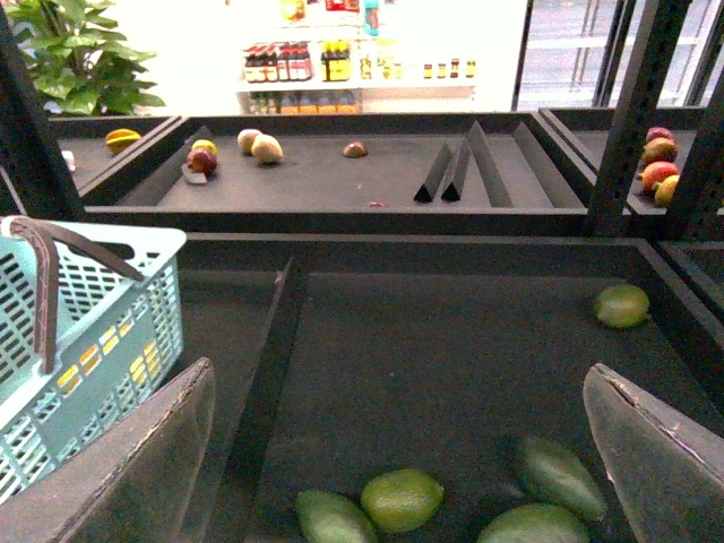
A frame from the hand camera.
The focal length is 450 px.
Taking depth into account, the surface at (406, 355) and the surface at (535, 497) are 262 mm apart.
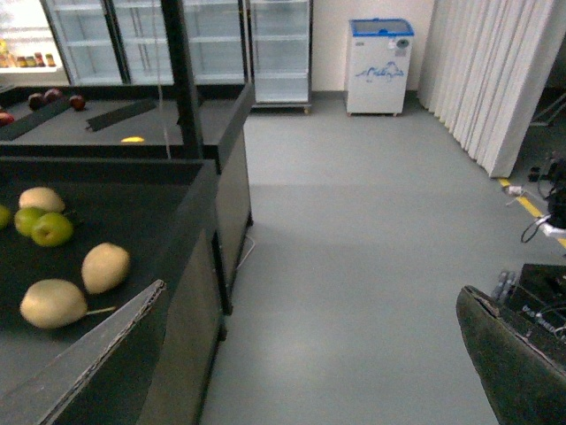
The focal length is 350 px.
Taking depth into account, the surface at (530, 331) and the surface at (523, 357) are 6 mm apart.
